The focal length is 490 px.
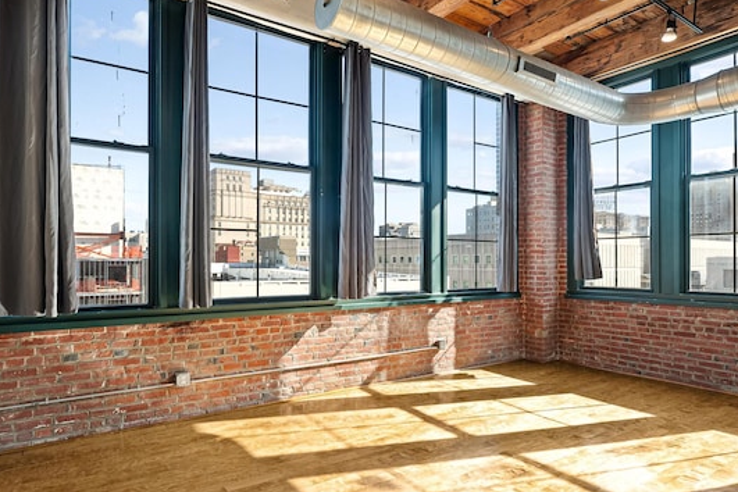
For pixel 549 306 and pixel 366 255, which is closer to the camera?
pixel 366 255

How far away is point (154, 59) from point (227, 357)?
2.46m

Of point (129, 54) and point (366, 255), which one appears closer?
point (129, 54)

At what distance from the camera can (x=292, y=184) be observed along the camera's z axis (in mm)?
4521

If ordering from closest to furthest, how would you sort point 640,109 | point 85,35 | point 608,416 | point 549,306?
point 85,35, point 608,416, point 640,109, point 549,306

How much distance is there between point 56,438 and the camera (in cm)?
331

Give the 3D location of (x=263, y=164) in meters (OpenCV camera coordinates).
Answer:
(-0.94, -0.72, 4.31)

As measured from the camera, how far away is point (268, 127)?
4.37 metres

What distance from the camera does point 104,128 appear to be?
141 inches

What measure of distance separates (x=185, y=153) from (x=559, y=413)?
3680 mm

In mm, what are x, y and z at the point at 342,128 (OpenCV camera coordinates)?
(-255, -1112, 4635)

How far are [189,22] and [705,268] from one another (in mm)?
5484

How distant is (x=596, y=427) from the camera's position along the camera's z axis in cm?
391

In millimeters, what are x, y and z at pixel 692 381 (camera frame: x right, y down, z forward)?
(3310, 1386, 5262)

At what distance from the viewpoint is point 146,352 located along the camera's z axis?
366cm

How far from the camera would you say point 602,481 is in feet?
9.85

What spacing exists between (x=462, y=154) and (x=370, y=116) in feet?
5.49

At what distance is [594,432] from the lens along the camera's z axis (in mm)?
3791

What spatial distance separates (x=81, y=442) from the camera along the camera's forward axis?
10.9ft

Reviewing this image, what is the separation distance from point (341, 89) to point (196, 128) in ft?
5.14

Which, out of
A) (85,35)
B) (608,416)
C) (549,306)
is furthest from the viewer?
(549,306)

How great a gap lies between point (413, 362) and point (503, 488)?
2436mm

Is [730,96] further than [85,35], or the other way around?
[730,96]
